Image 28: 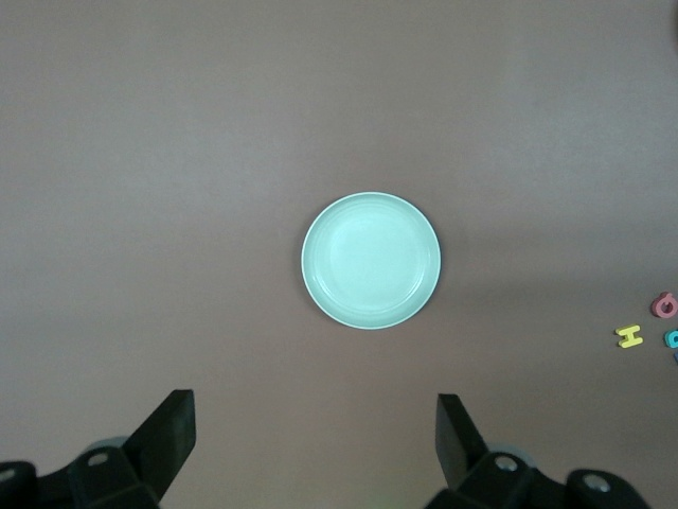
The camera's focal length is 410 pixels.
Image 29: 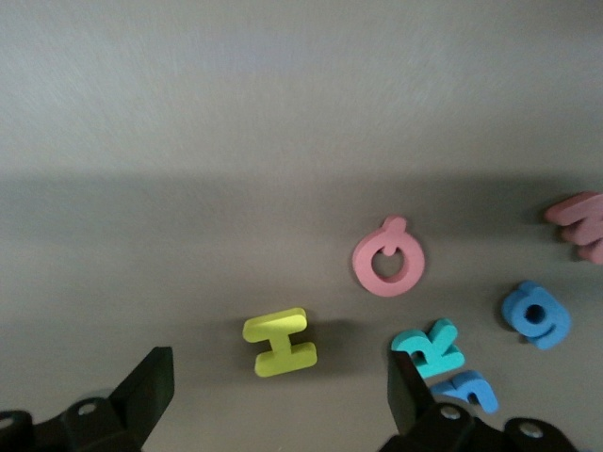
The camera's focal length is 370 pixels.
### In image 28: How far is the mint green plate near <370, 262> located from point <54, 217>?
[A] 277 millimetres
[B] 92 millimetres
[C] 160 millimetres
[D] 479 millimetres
D

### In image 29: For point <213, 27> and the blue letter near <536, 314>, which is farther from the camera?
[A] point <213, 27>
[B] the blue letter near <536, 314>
B

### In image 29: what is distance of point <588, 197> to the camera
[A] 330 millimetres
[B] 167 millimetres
B

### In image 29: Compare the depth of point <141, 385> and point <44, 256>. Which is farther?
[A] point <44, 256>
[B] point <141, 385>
A

